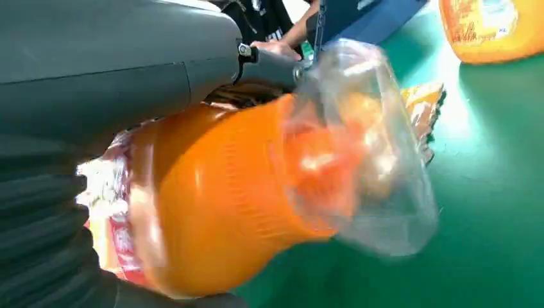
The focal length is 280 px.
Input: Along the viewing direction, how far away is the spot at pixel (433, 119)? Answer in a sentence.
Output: The camera is 7in from the spot at pixel (433, 119).
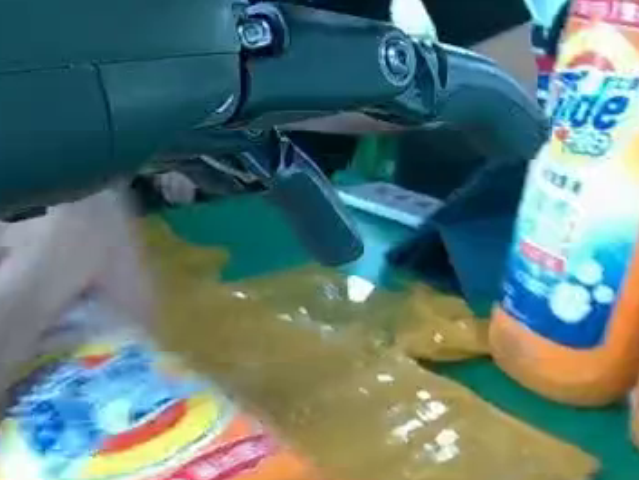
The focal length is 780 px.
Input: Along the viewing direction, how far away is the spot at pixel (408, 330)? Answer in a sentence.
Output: The camera is 18in from the spot at pixel (408, 330).
